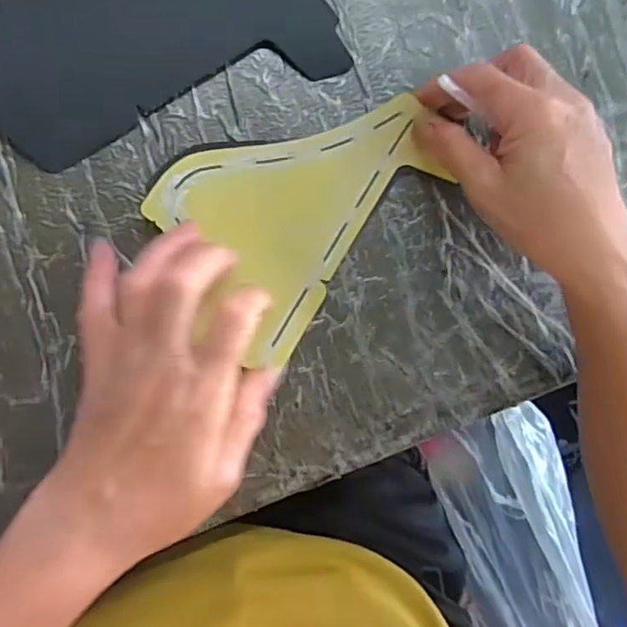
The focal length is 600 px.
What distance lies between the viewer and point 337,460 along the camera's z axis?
33.9 cm

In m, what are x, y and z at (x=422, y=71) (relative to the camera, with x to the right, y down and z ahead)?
(0.063, -0.143, 0.341)

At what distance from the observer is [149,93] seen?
309mm

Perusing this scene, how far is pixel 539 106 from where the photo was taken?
0.904 feet

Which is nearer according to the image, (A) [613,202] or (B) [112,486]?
(B) [112,486]

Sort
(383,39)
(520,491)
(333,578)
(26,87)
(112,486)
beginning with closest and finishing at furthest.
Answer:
(112,486) → (26,87) → (383,39) → (333,578) → (520,491)

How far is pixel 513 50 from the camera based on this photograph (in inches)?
12.10

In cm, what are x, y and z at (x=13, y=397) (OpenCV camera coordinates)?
(-15.3, 4.1, 30.4)

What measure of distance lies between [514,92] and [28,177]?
248mm

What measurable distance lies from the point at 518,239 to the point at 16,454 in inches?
10.69

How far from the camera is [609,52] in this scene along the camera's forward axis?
36.1 centimetres

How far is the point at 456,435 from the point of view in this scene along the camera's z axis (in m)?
0.716

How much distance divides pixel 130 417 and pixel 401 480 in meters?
0.252

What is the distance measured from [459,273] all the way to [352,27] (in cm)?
15.5

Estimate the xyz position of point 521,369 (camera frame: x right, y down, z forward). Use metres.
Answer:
(0.118, 0.029, 0.357)

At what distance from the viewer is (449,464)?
732 millimetres

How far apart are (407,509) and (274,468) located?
15.1 centimetres

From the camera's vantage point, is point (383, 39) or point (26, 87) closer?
point (26, 87)

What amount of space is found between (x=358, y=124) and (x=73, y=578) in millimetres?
258

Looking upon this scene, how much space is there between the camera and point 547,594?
60.1 cm

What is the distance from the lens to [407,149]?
335 millimetres

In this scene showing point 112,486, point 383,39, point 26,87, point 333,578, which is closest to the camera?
point 112,486

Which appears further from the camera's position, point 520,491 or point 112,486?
point 520,491
